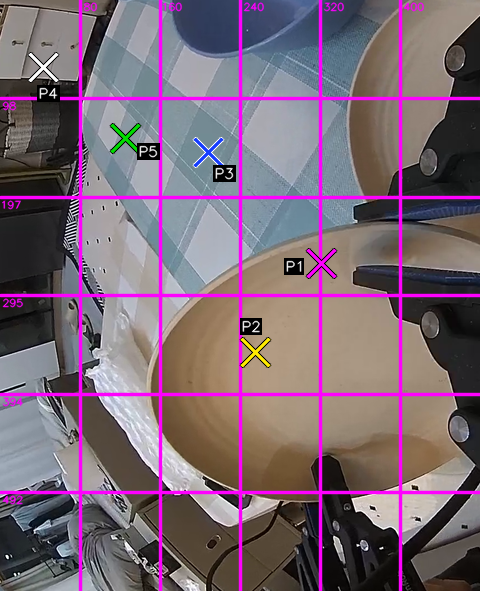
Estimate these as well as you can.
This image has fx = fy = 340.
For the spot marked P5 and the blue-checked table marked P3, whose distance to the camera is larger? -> The spot marked P5.
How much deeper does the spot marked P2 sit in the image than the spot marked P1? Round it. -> 0.03 m.
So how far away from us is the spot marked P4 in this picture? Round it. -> 1.24 m.
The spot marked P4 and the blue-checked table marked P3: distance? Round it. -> 1.67 m.
